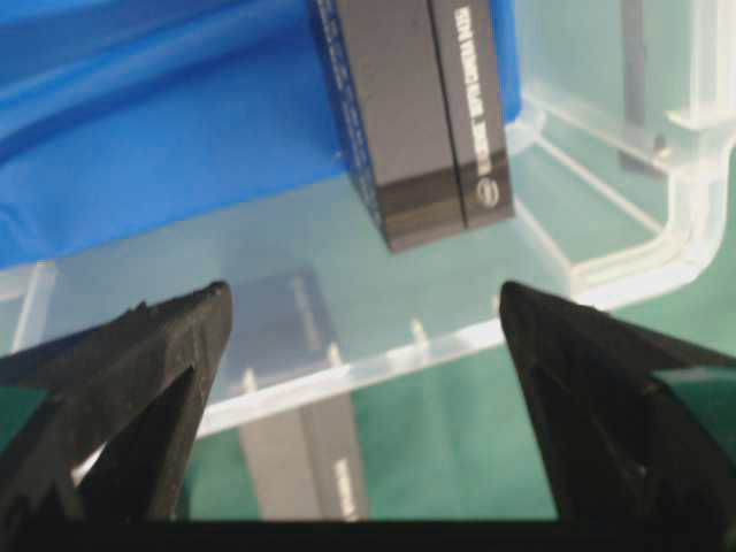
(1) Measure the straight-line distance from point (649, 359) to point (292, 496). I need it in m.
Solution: About 0.292 m.
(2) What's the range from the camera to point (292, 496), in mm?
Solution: Roughly 371 mm from the viewpoint.
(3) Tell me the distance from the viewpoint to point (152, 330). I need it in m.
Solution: About 0.125 m.
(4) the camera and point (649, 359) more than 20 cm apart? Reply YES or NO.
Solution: NO
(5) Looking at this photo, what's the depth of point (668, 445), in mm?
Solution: It's about 89 mm away.
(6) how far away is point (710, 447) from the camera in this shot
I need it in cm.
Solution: Maybe 8.8 cm.
